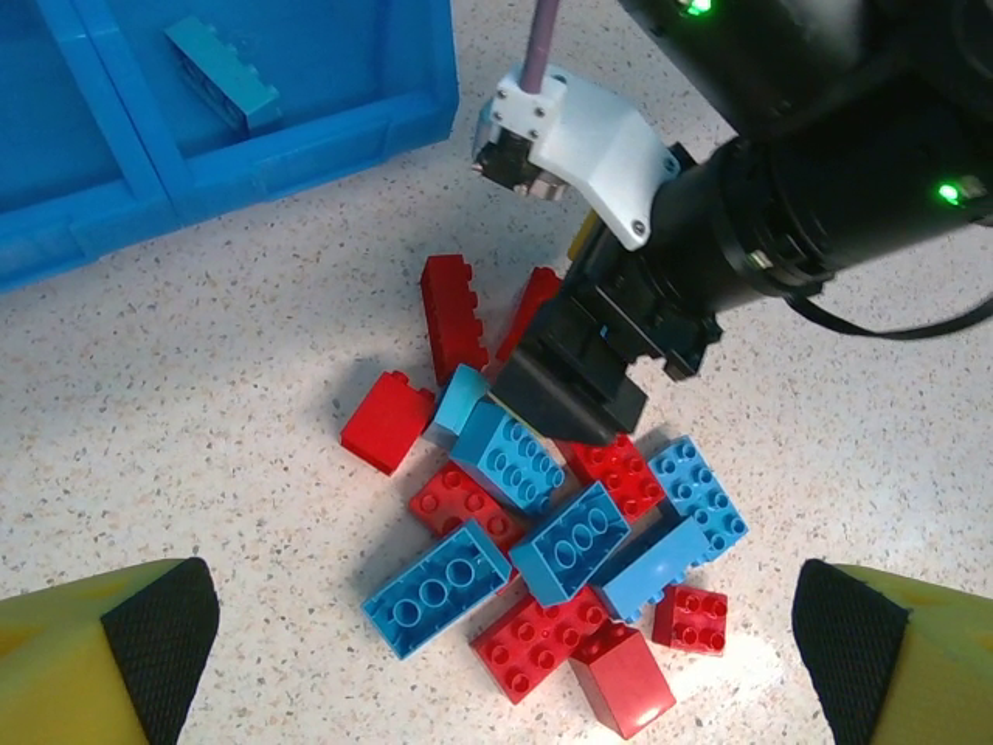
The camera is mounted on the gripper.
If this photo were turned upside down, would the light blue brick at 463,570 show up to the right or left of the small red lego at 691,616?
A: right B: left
A
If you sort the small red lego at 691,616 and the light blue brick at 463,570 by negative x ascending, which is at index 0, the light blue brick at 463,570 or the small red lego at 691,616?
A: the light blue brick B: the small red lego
B
